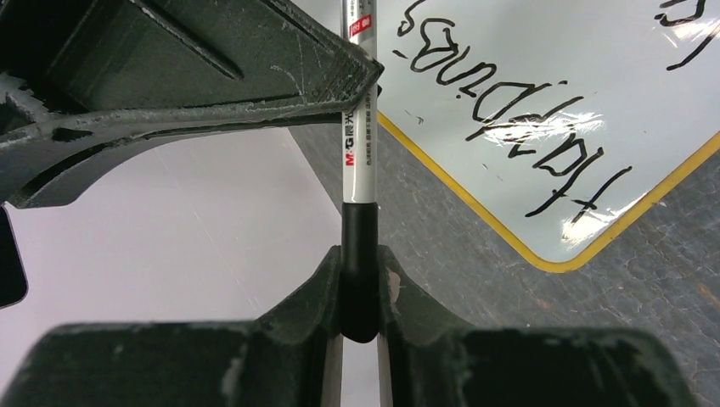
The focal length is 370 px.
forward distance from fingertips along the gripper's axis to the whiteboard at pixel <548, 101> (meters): 0.101
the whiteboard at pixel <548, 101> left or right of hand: right
